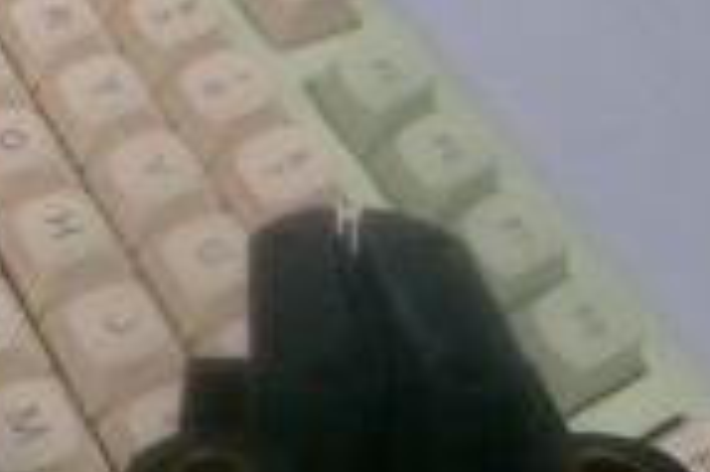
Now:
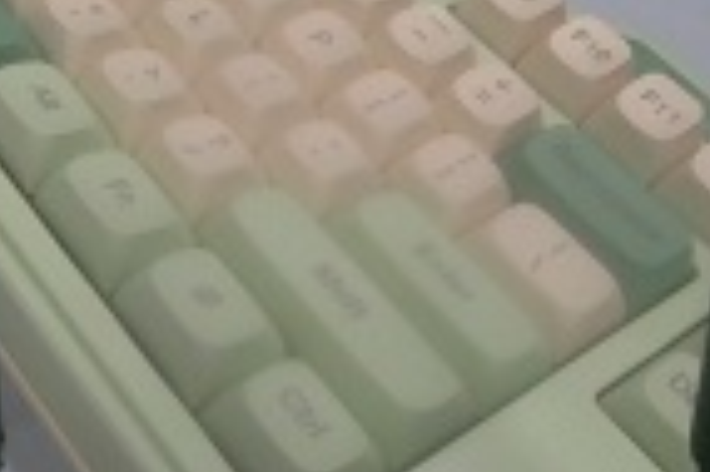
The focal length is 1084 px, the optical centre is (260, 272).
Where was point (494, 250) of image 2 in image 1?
out of view
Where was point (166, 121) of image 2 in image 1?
out of view
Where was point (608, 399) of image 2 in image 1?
out of view
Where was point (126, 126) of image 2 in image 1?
out of view
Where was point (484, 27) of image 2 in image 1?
out of view
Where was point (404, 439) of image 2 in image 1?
out of view
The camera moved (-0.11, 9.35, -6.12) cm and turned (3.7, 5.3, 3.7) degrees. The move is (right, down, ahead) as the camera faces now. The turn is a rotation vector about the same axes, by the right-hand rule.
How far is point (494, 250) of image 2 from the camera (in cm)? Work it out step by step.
Match in image 1: out of view, so can't triangulate
Depth by eye ≈ 18.1 cm
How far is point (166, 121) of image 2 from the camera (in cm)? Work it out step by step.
Match in image 1: out of view, so can't triangulate
Depth by eye ≈ 18.3 cm
